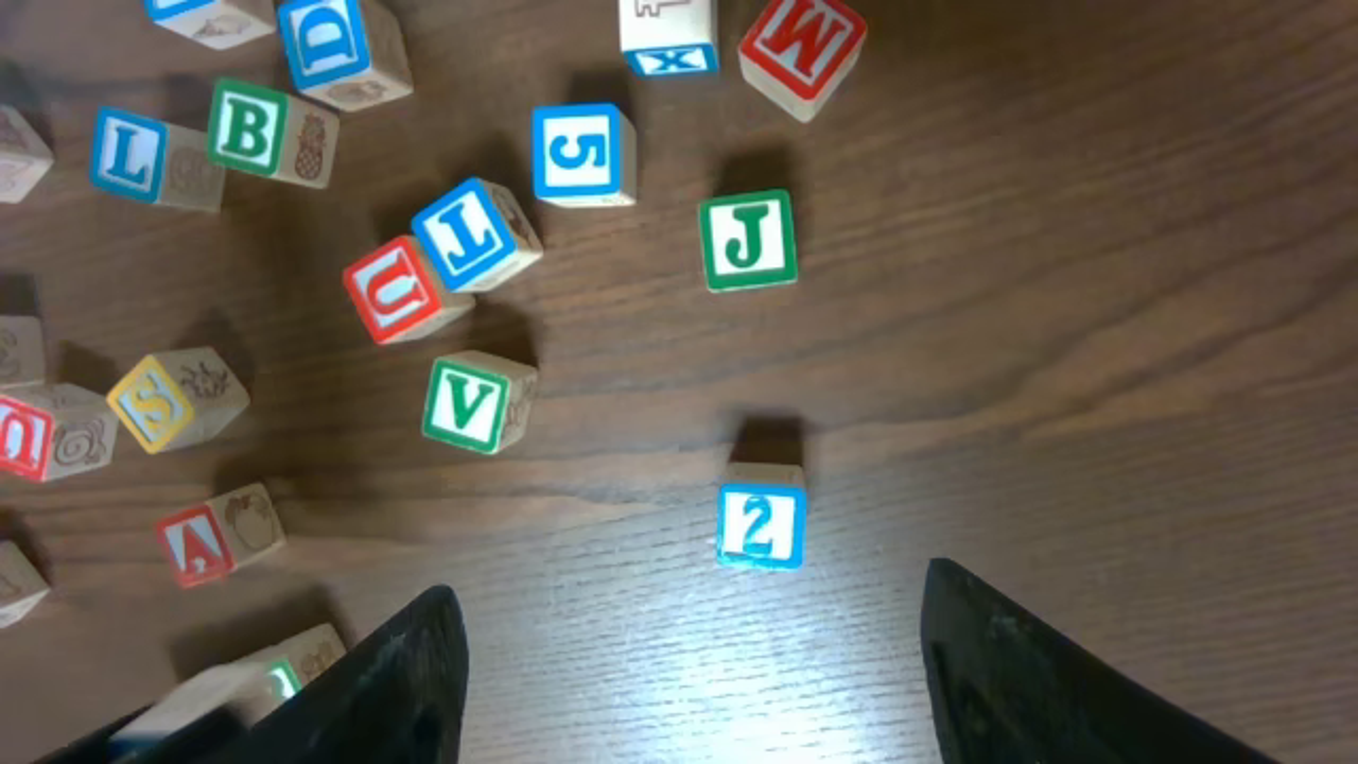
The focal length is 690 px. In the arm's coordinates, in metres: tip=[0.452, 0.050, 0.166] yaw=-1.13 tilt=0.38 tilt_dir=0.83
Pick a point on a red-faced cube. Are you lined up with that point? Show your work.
Red-faced cube: at (408, 306)
Where the gripper would land: (741, 433)
Error right in the picture ~ -0.117 m
Error up in the picture ~ 0.047 m
Picture right, in the arm's axes = (cos(yaw), sin(yaw)) = (cos(-1.13), sin(-1.13)) = (0.427, -0.904)
Picture up, in the arm's axes = (-sin(yaw), cos(yaw)) = (0.904, 0.427)
Move = error right * picture right + error up * picture up = -0.117 * (0.427, -0.904) + 0.047 * (0.904, 0.427) = (-0.007, 0.126) m
Target = tip + move = (0.452, 0.050) + (-0.007, 0.126) = (0.445, 0.176) m
Length of the move = sqrt((-0.007)**2 + 0.126**2) = 0.126 m
Lined up (within 0.02 m)? 0.126 >= 0.02, so no
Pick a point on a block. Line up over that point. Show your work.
Block: at (177, 400)
Where the gripper would land: (741, 433)
Error right in the picture ~ -0.217 m
Error up in the picture ~ 0.011 m
Picture right, in the arm's axes = (cos(yaw), sin(yaw)) = (cos(-1.13), sin(-1.13)) = (0.427, -0.904)
Picture up, in the arm's axes = (-sin(yaw), cos(yaw)) = (0.904, 0.427)
Move = error right * picture right + error up * picture up = -0.217 * (0.427, -0.904) + 0.011 * (0.904, 0.427) = (-0.083, 0.201) m
Target = tip + move = (0.452, 0.050) + (-0.083, 0.201) = (0.369, 0.251) m
Length of the move = sqrt((-0.083)**2 + 0.201**2) = 0.217 m
Lined up before moving (within 0.02 m)? 0.217 >= 0.02, so no
